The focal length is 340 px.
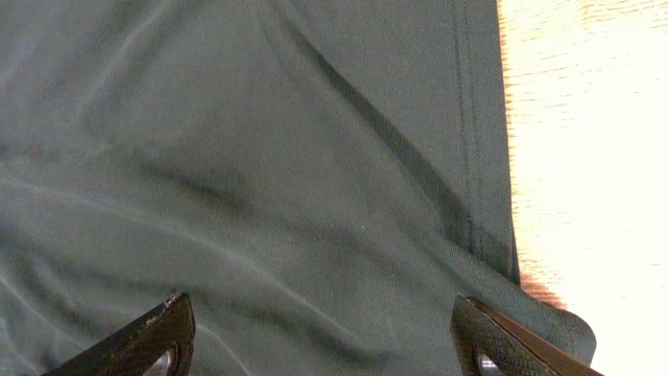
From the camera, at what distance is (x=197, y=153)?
0.692 ft

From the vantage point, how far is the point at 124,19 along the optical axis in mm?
217

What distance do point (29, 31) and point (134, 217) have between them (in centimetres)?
15.5

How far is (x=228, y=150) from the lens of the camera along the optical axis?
0.672 feet

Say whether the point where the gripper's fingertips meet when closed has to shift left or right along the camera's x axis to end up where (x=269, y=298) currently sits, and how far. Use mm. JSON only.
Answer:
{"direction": "left", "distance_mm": 37}

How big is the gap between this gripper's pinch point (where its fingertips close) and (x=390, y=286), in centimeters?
9.8

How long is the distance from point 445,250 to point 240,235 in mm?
119

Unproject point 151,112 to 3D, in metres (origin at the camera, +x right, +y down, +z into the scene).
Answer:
(-0.116, -0.048, 0.218)

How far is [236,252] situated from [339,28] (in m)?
0.143

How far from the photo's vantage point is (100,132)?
230 millimetres

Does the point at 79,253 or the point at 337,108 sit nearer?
the point at 337,108

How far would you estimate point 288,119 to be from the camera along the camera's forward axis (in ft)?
0.631

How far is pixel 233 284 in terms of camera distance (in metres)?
0.212

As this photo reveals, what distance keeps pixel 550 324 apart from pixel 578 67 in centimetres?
12.2

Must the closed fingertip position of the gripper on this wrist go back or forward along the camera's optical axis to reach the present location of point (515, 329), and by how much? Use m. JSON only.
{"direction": "back", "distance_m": 0.023}

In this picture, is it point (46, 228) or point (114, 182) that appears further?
point (46, 228)

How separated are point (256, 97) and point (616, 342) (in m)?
0.221

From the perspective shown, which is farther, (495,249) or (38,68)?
(38,68)

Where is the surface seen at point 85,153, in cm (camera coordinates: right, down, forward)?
(-17.3, -2.4, 23.6)

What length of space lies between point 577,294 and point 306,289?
13.9 centimetres

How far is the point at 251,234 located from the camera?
8.09 inches

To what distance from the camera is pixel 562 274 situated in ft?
0.532

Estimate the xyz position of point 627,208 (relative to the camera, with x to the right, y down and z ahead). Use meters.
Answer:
(0.135, 0.010, 0.152)

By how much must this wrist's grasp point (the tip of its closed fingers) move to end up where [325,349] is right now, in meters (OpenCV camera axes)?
(-0.003, 0.061, 0.104)

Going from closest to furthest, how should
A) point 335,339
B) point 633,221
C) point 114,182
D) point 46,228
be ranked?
point 633,221 < point 335,339 < point 114,182 < point 46,228

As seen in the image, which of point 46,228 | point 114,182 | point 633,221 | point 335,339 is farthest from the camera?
point 46,228

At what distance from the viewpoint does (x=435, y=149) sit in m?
0.172
